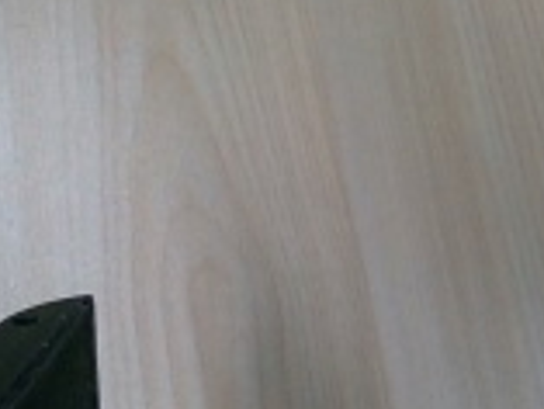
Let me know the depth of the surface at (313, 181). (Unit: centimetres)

About 17.4 centimetres.

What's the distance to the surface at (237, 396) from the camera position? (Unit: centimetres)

Looks like 16.0 centimetres.

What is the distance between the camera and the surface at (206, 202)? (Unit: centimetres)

The depth is 17.2 centimetres.

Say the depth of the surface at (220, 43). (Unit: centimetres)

It's roughly 18.3 centimetres from the lens.

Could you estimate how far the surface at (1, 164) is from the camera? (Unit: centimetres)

I'd say 17.4 centimetres.

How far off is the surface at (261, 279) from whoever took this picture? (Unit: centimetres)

I'd estimate 16.7 centimetres.

